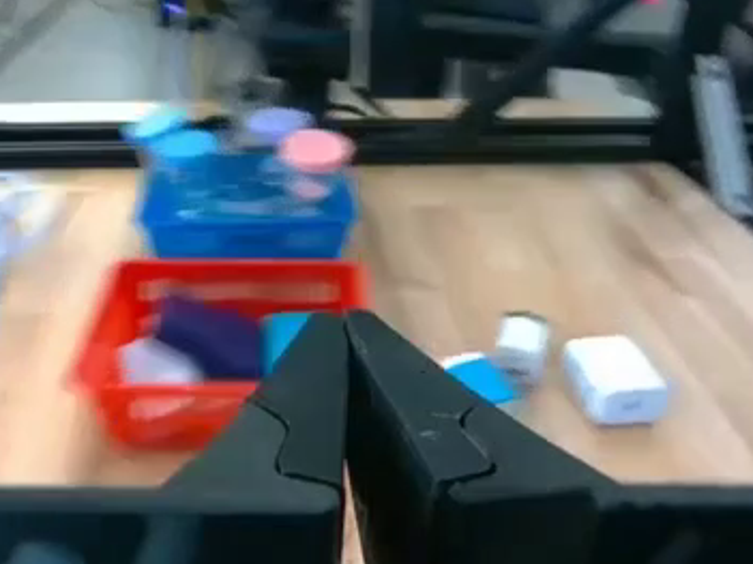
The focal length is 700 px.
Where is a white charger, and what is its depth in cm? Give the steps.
Location: (618, 382)
Edge pixels: (615, 337), (615, 425)
Apparent span = 425 − 337 = 88 px
True span ≈ 5.0 cm
Depth = focal length × true span ÷ apparent span = 700 × 5.0 ÷ 88 = 39.8 cm
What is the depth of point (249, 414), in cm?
7.0
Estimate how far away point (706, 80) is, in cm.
61.5
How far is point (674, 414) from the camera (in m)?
0.387
